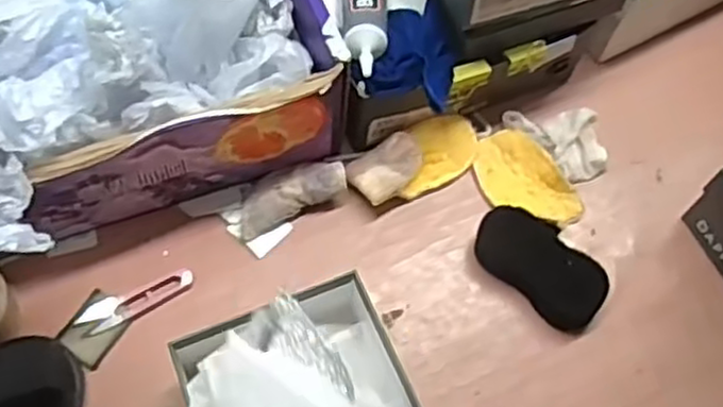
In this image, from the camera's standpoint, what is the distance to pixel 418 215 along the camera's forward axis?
741 millimetres

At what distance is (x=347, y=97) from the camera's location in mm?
677

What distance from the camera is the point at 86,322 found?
0.66 m

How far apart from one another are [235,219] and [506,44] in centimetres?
30.0

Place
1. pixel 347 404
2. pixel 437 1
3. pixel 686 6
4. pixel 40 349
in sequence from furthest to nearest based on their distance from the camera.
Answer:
pixel 686 6 → pixel 437 1 → pixel 40 349 → pixel 347 404

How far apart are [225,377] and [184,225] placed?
1.113 feet

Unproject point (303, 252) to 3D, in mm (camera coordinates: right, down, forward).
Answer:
(-54, 45, 702)

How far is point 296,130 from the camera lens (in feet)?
2.22

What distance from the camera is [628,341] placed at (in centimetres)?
68.2

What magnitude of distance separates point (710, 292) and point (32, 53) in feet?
2.07

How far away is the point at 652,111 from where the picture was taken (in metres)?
0.80

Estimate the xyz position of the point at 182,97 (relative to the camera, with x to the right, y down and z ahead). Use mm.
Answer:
(-145, -86, 613)

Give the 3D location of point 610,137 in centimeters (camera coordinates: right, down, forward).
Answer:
(26.5, -7.0, 79.9)

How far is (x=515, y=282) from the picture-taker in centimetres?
69.6

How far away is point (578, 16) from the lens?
68.9 centimetres

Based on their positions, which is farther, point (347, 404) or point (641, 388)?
point (641, 388)

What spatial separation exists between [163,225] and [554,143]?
386 mm

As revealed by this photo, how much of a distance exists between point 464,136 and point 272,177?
19.4 centimetres

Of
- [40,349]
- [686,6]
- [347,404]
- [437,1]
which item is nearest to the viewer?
[347,404]

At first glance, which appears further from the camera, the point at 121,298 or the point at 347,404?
the point at 121,298

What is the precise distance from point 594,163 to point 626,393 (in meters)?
0.22

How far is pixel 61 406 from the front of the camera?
610 millimetres

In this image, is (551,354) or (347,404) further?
(551,354)
